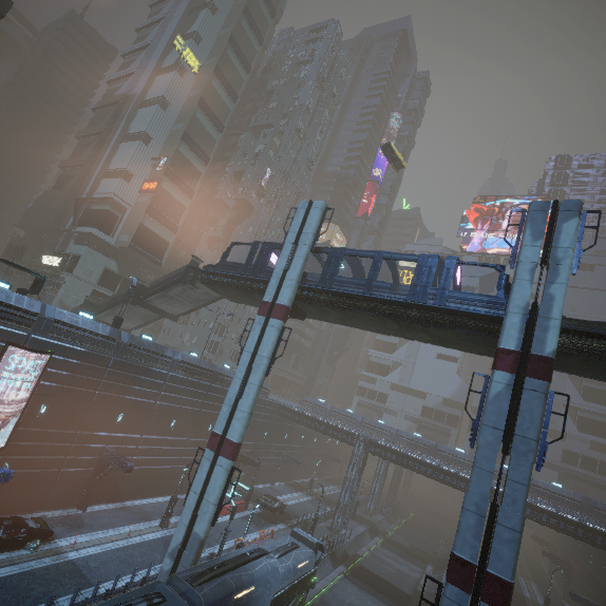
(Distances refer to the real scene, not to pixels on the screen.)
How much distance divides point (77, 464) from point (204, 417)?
12878 millimetres

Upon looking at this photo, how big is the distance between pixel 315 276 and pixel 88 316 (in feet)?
61.3

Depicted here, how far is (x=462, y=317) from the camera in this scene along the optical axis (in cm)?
1845

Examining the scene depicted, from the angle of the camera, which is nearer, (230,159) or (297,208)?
(297,208)

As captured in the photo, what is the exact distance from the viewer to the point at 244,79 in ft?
184

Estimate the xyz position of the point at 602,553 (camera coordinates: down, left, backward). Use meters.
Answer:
(28.66, -34.05, -38.62)

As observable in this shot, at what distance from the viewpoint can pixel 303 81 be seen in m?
69.0

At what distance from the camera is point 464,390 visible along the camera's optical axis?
75593 mm

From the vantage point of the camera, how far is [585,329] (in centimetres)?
1553

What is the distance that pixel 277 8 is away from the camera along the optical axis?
60150mm

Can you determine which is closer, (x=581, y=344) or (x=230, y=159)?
(x=581, y=344)

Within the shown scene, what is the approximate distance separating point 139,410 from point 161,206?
2918 cm

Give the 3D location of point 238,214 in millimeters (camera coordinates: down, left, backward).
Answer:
(-16165, 12128, -62713)

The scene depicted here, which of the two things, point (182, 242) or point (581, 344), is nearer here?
point (581, 344)

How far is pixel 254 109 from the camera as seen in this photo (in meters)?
72.9

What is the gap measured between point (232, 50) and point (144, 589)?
6537cm

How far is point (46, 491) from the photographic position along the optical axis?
77.2 feet

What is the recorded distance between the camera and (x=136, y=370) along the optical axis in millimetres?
28140

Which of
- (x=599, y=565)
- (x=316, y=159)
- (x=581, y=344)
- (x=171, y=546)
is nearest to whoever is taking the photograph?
(x=581, y=344)

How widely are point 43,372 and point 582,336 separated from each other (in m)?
30.9

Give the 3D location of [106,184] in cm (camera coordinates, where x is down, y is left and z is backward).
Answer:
(-1586, 2650, -4509)

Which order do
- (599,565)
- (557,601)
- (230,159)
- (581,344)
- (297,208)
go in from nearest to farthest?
(581,344) < (297,208) < (599,565) < (557,601) < (230,159)

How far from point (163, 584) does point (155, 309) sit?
23851 millimetres
